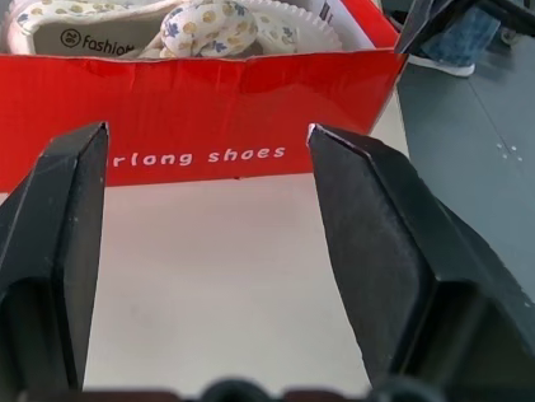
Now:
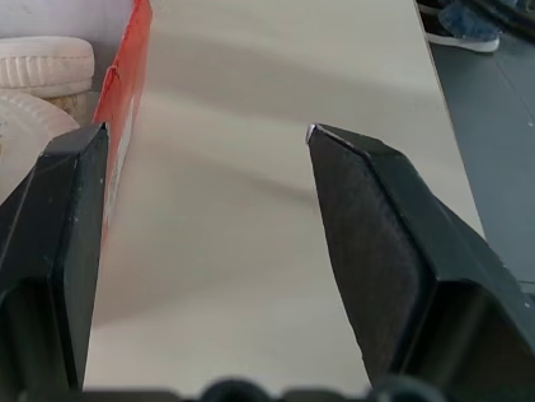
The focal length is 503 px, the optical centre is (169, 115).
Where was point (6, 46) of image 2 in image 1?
moved
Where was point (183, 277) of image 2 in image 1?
[156, 218]
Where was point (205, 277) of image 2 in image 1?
[176, 220]
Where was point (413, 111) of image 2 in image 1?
hidden
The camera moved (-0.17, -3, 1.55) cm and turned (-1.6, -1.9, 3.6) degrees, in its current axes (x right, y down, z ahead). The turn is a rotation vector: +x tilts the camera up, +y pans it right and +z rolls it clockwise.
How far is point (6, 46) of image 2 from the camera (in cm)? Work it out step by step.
In image 1: it moved, so can't triangulate
Depth: about 25.1 cm
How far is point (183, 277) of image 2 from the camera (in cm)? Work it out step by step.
In image 1: (156, 218)
Lens distortion: small
With the camera's turn undone = (156, 218) rotated by (1.6, 1.9, -3.6) degrees = (179, 204)
Parallax in y = 204 - 277 = -73 px
Pixels from centre = 204 - 115 = 89 px
Depth = (focal length * move down - pixels from centre * move ahead) / parallax = (503 * (-3) - 89 * 1.55) / (-73) = (-1509 - 137.95) / (-73) = -1646.95 / (-73) = 22.6 cm
